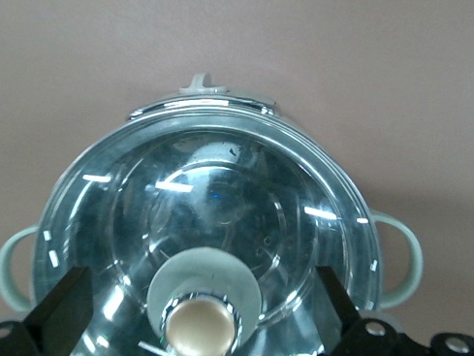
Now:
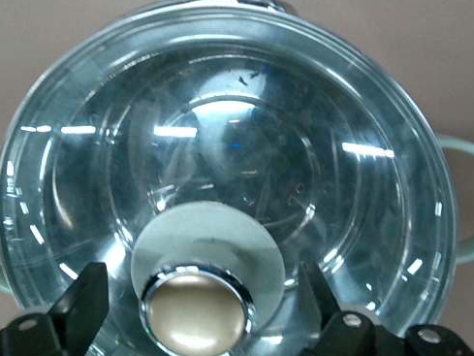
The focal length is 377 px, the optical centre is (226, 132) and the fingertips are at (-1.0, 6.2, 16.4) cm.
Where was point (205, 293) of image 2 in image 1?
[209, 314]
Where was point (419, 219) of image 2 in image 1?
[358, 273]
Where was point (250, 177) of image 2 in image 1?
[229, 228]
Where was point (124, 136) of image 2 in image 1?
[131, 186]
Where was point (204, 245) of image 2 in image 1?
[207, 280]
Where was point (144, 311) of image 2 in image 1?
[164, 327]
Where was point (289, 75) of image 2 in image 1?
[271, 153]
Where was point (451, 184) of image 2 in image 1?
[379, 248]
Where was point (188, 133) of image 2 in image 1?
[183, 189]
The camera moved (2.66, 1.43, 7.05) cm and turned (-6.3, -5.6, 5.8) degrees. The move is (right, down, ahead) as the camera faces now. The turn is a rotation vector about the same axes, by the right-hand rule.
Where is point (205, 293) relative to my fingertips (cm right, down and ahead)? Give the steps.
Match in image 1: (209, 314)
Lens distortion: small
Corrected for the turn = (209, 314) rotated by (6.3, 5.6, -5.8) degrees = (261, 265)
Parallax in x = 261 − 205 = 56 px
Pixels from centre = 261 − 226 = 35 px
Depth = (focal length × move right − pixels from centre × move ahead) ÷ parallax = (377 × 2.66 − 35 × 7.05) ÷ 56 = (1002.82 − 246.75) ÷ 56 = 756.07 ÷ 56 = 13.5 cm
Right of the camera = (x − centre x) × depth ÷ focal length = (205 − 226) × 13.5 ÷ 377 = -0.8 cm
Down from the camera = (y − centre y) × depth ÷ focal length = (293 − 132) × 13.5 ÷ 377 = 5.8 cm
From the fingertips = (right, down, depth) − fingertips = (-0.8, 5.8, 13.5) − (-1.0, 6.2, 16.4) = (0.2, -0.4, -2.9) cm
Is that point where the fingertips would close? maybe
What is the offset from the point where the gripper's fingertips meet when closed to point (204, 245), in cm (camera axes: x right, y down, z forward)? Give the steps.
Match in image 1: (207, 280)
Lens distortion: small
Corrected for the turn = (207, 280) rotated by (6.3, 5.6, -5.8) degrees = (256, 233)
Parallax in x = 256 − 204 = 52 px
Pixels from centre = 256 − 226 = 30 px
Depth = (focal length × move right − pixels from centre × move ahead) ÷ parallax = (377 × 2.66 − 30 × 7.05) ÷ 52 = (1002.82 − 211.5) ÷ 52 = 791.32 ÷ 52 = 15.2 cm
Right of the camera = (x − centre x) × depth ÷ focal length = (204 − 226) × 15.2 ÷ 377 = -0.9 cm
Down from the camera = (y − centre y) × depth ÷ focal length = (245 − 132) × 15.2 ÷ 377 = 4.6 cm
From the fingertips = (right, down, depth) − fingertips = (-0.9, 4.6, 15.2) − (-1.0, 6.2, 16.4) = (0.1, -1.6, -1.2) cm
Is that point where the fingertips would close? maybe
